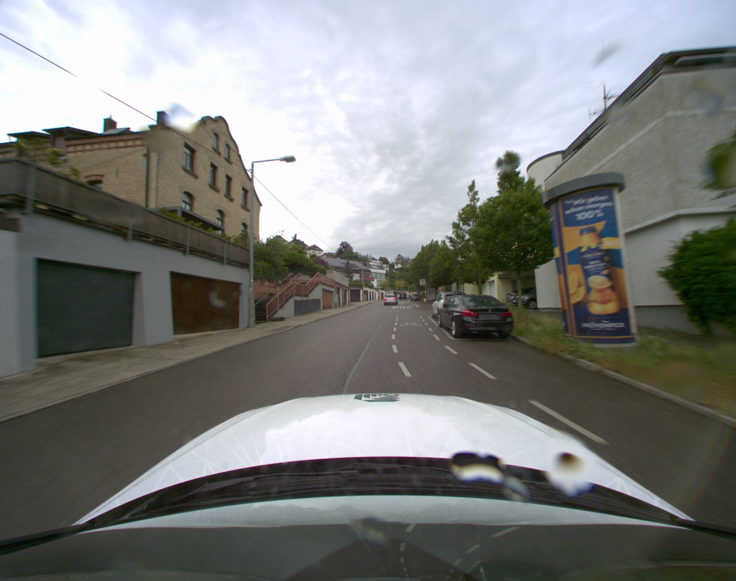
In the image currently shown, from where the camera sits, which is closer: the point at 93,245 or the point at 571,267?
the point at 571,267

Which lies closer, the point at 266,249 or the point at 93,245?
the point at 93,245

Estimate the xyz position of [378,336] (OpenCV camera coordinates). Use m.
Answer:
(0.19, 1.61, 9.40)

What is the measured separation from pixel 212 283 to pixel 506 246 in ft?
40.4

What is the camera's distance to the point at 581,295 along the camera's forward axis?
6394 millimetres

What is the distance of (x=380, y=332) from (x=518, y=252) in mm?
5980

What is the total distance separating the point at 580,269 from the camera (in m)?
6.42

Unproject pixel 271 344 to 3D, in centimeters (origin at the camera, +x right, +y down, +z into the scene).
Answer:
(-328, 178, 891)

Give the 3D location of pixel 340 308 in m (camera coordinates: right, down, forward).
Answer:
(-3.42, 2.10, 29.24)

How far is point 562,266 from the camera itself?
680cm

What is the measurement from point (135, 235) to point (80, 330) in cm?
301

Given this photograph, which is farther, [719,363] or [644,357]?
[644,357]

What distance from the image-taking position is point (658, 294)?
8.73 meters

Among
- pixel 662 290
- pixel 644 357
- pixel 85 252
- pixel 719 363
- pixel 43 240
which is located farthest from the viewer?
pixel 662 290

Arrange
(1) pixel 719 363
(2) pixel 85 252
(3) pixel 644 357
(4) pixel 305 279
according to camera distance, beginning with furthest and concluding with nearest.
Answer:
(4) pixel 305 279
(2) pixel 85 252
(3) pixel 644 357
(1) pixel 719 363

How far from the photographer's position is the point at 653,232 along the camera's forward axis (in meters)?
8.84

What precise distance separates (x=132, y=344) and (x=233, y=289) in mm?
5327

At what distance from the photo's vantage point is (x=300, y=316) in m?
19.4

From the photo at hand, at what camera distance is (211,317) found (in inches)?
473

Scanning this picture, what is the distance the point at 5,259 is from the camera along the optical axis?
18.5 feet

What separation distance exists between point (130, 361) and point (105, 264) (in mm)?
3032

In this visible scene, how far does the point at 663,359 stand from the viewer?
435 centimetres

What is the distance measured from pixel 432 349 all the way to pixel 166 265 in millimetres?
9316
